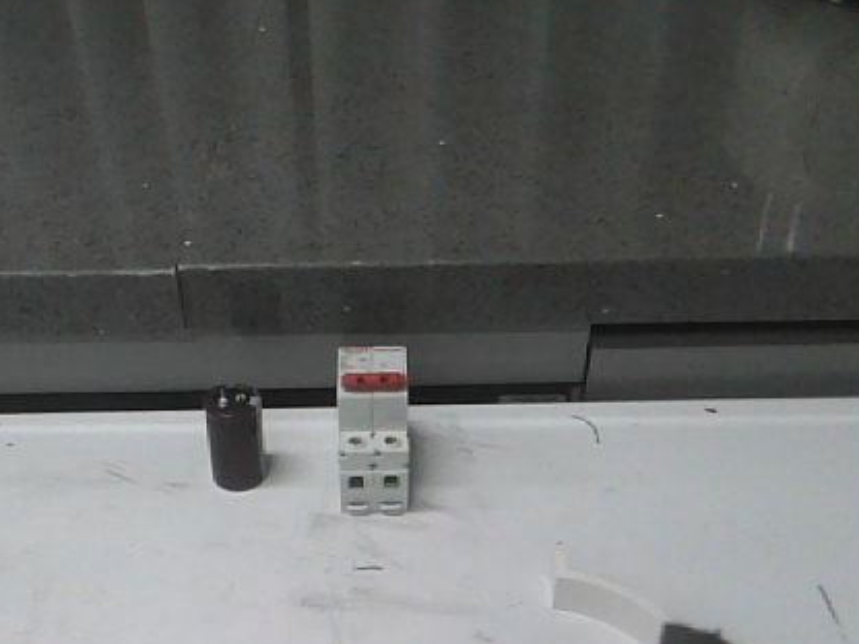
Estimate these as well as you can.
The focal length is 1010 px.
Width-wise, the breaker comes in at 0.034 m.
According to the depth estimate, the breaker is 0.505 m from the camera.
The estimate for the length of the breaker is 0.084 m.
